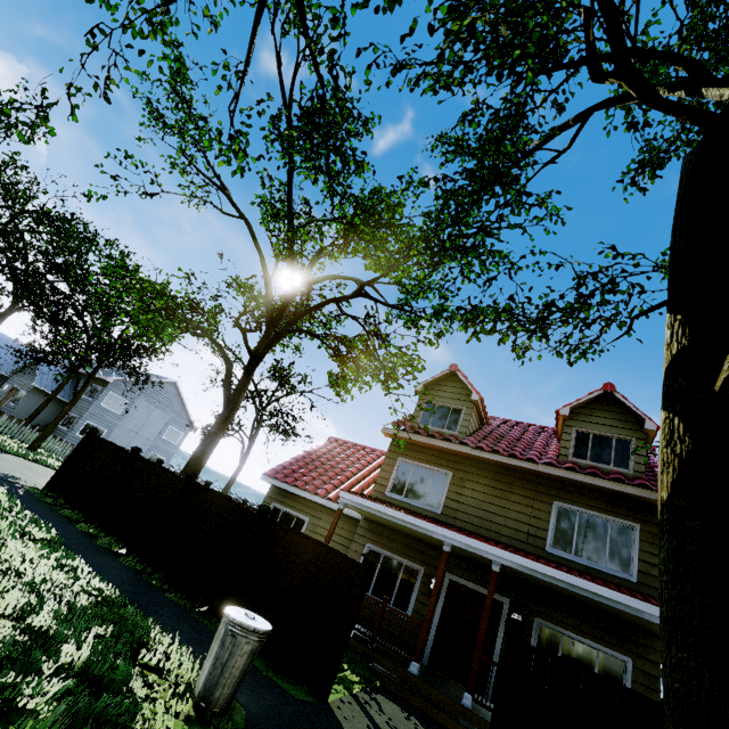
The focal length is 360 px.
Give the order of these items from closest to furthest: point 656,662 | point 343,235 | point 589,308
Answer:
point 589,308, point 656,662, point 343,235

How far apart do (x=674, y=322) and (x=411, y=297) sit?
21.1 m

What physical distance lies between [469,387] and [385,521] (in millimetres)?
5581

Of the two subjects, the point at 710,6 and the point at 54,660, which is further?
the point at 710,6

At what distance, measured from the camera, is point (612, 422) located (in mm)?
11102

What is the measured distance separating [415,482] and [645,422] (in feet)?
23.2

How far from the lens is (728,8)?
915cm

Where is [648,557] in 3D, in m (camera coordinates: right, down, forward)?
(7.05, 4.79, 9.04)

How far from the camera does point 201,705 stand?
420 centimetres

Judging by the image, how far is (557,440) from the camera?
1315 cm

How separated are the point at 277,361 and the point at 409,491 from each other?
22.0m

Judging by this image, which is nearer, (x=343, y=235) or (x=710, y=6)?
(x=710, y=6)

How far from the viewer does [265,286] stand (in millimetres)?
17297

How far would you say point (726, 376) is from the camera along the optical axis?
8.96ft

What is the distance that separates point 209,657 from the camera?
4.46 meters

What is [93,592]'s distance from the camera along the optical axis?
5.85 metres

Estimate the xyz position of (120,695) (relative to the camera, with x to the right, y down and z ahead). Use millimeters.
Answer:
(-2553, 3457, 3809)

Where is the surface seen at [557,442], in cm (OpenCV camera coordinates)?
(682, 275, 1287)

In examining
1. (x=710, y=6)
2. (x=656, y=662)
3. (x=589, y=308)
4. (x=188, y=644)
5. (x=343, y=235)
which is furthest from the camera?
(x=343, y=235)

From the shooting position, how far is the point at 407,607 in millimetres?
10430

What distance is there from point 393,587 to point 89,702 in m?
8.73

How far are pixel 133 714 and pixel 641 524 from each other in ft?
36.6
